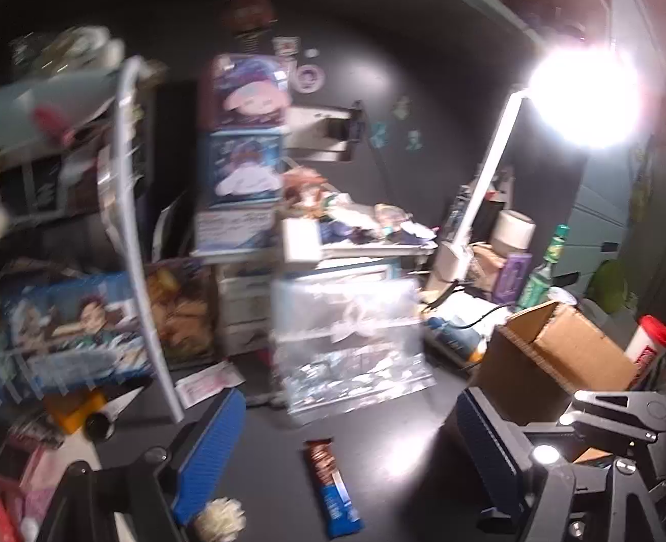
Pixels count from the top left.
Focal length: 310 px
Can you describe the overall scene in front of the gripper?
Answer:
It is a cluttered dark desk lit by a bright lamp, with a wrapped snack bar in the clear area at the front. A clear plastic bag stands behind it and an open cardboard box is on the right. Stacked character-themed boxes, small figures and other odds and ends fill the back and left.
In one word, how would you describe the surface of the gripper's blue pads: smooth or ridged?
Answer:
Ridged
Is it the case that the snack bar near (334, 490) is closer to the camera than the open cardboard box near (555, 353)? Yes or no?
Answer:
yes
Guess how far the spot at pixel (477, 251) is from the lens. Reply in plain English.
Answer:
Around 646 millimeters.
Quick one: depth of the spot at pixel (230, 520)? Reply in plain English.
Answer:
Roughly 192 millimeters.
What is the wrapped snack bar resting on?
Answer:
The wrapped snack bar is resting on the dark desktop.
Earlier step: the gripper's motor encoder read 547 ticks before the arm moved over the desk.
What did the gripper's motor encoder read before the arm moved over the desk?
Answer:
547 ticks
